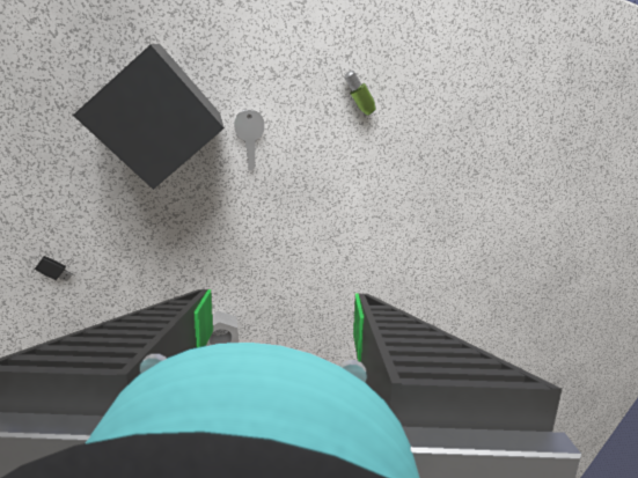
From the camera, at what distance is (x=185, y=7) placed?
0.257 m

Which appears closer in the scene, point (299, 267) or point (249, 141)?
point (249, 141)

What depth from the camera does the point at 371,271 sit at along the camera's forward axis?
0.394m

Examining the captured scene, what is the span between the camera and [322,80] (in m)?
0.302

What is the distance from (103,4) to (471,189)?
1.082ft

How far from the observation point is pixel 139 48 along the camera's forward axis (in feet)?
0.854

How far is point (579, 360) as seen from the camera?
0.551 m

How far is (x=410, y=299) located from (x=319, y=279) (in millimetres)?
107

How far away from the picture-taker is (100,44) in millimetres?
253

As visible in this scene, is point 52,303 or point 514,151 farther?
point 514,151

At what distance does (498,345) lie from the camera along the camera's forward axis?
0.494 metres

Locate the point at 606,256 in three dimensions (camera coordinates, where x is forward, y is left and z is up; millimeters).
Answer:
(473, -329, -20)

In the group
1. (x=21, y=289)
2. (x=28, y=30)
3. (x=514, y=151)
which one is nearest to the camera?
(x=28, y=30)

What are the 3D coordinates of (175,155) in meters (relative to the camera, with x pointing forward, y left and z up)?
(0.240, 0.088, 0.051)

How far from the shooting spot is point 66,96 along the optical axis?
0.261 meters

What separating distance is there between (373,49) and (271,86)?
0.272ft

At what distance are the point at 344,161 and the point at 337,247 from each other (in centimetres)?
8.1

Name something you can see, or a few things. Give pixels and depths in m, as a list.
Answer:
- nut [225, 323]: 0.356 m
- plug [360, 93]: 0.300 m
- key [249, 132]: 0.301 m
- block [152, 116]: 0.227 m
